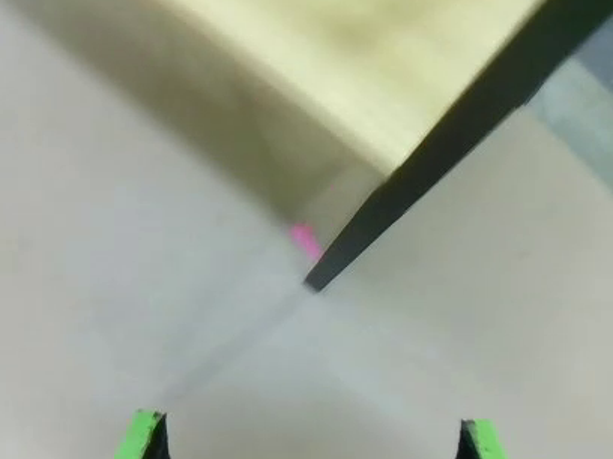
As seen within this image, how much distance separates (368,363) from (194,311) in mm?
101

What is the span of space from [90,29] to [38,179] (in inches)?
4.48

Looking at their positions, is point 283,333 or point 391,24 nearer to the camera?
point 391,24

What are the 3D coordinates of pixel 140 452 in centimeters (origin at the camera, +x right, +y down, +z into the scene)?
(-4.0, 5.4, 12.1)

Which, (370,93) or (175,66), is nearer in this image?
(370,93)

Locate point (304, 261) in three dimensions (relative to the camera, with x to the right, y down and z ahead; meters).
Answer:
(-0.001, 0.018, 0.308)

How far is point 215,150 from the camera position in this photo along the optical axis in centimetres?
32.3

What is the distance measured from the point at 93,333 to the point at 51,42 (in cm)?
20.6

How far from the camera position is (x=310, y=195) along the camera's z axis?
1.041 feet

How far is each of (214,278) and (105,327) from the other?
0.227 feet

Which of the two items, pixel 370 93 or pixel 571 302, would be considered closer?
pixel 370 93

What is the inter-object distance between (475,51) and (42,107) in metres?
0.283

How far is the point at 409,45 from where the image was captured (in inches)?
6.31

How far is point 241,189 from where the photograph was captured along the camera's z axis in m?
0.318

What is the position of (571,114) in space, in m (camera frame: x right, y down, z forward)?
(0.631, -0.279, 1.188)

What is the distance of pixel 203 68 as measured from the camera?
0.338 metres

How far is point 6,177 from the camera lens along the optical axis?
317mm

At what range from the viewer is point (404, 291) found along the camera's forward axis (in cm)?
30.5

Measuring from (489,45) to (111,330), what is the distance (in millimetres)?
244

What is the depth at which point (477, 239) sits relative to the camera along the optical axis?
12.36 inches

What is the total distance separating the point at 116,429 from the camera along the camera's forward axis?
0.281 metres
